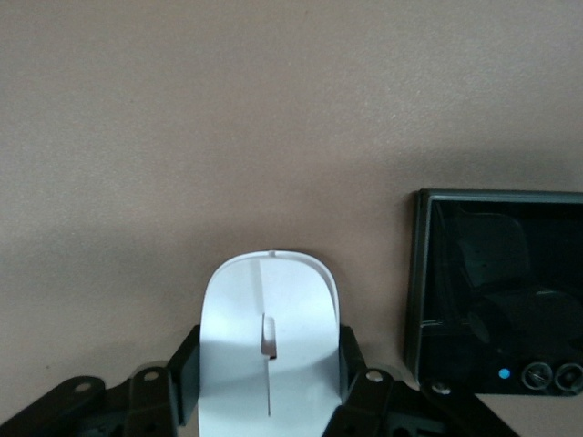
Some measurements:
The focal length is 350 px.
Input: Tell me how far into the scene the spot at x=305, y=298 sits, measured from the camera. Use inches.
Output: 5.3
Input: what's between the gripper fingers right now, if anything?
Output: a white computer mouse
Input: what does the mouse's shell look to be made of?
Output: It looks like smooth white plastic.
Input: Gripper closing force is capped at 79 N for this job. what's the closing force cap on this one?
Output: 79 N
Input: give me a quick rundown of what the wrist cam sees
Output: A white mouse sits at the bottom of the view between two black gripper fingers. To the right is a dark, shiny rectangular item with a small blue dot and two round metallic-looking parts near its lower edge. The rest is a plain beige-grey surface.
